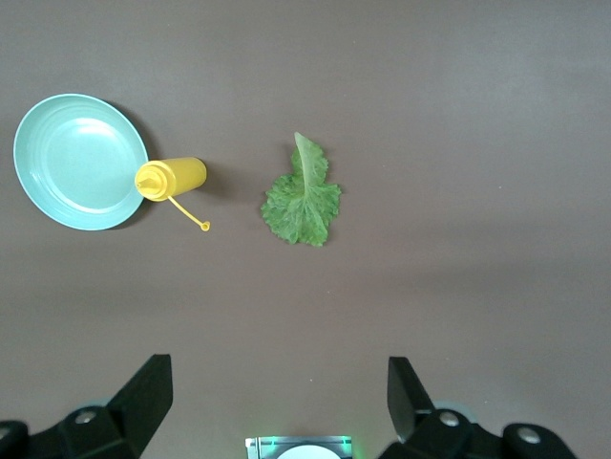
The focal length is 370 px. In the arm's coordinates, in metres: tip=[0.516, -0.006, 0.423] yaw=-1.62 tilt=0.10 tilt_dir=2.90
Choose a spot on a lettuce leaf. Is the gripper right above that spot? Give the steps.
Lettuce leaf: at (300, 209)
Going straight down, the gripper lands at: (302, 213)
Gap right in the image ≈ -0.004 m
Gap up in the image ≈ 0.006 m
Image right, in the arm's axes = (cos(yaw), sin(yaw)) = (cos(-1.62), sin(-1.62)) = (-0.049, -0.999)
Image up, in the arm's axes = (-sin(yaw), cos(yaw)) = (0.999, -0.049)
Move = gap right × image right + gap up × image up = -0.004 × (-0.049, -0.999) + 0.006 × (0.999, -0.049) = (0.006, 0.004) m
Goal = tip + move = (0.516, -0.006) + (0.006, 0.004) = (0.522, -0.002) m
Length of the move = √(0.006² + 0.004²) = 0.007 m
Lined up (within 0.02 m)? 0.007 < 0.02, so yes
